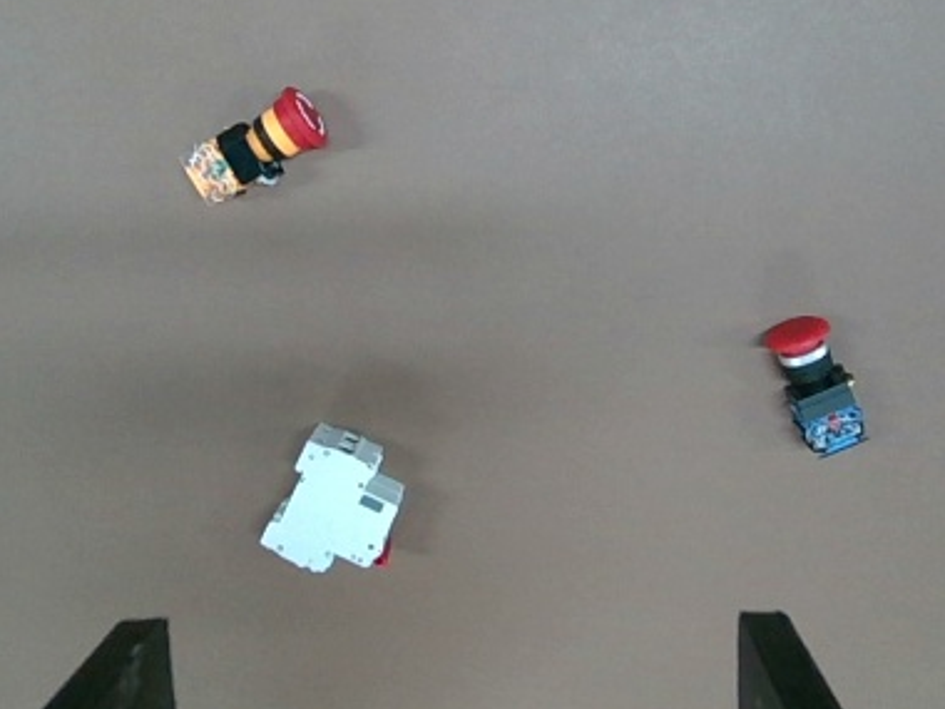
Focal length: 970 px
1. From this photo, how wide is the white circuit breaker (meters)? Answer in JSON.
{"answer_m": 0.060}
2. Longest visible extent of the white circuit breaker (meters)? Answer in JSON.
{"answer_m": 0.085}
